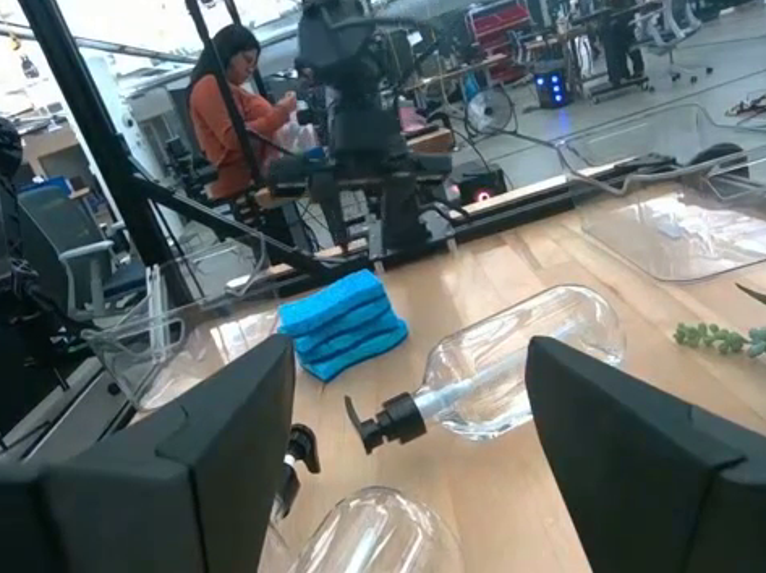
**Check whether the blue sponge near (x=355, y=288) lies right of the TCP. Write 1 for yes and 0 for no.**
0

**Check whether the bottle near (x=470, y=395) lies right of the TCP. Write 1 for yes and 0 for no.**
1

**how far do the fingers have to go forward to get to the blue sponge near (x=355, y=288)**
384 mm forward.

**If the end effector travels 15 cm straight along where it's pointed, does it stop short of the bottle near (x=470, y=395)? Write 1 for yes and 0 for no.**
1

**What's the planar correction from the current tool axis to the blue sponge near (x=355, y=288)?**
16 mm left and 132 mm down.

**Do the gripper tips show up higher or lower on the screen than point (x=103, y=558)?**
Higher.

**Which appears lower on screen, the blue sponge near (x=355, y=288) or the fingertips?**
The fingertips.

